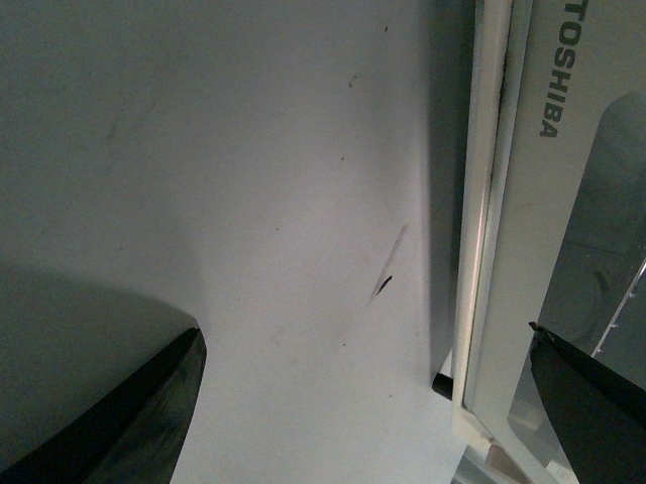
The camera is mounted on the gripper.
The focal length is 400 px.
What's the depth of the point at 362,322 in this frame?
~0.183m
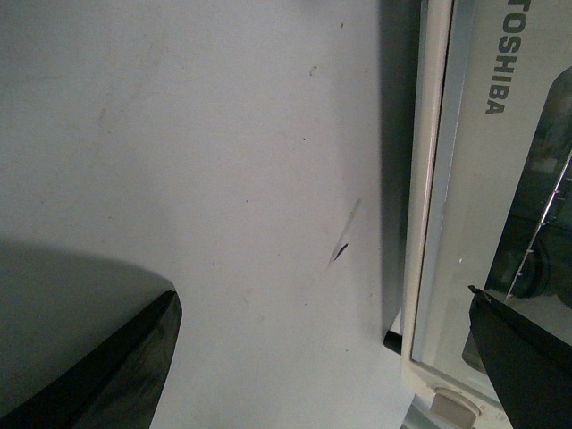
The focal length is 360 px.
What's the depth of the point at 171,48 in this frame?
~0.075m
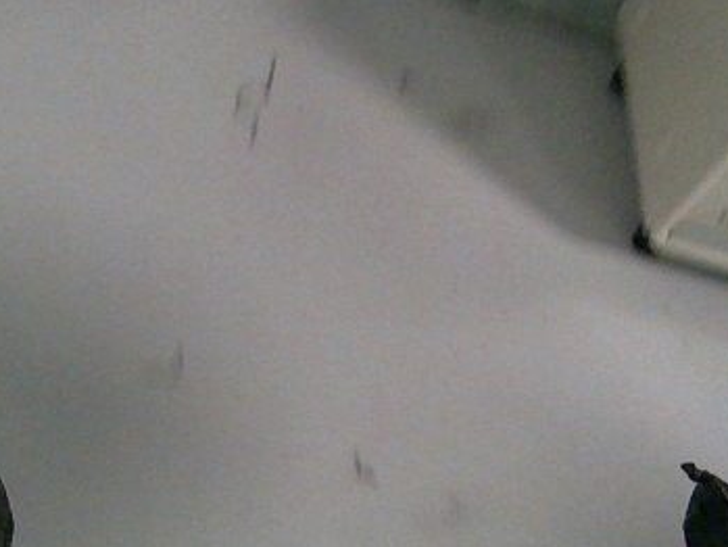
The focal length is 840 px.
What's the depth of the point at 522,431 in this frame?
~0.371m
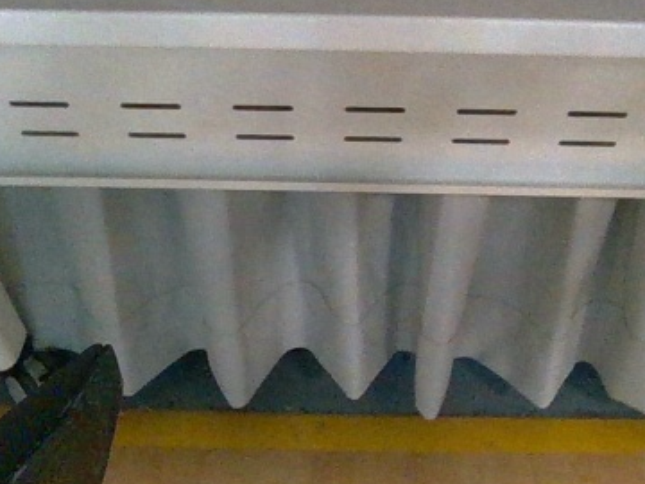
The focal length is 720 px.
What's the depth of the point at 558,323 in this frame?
~0.749m
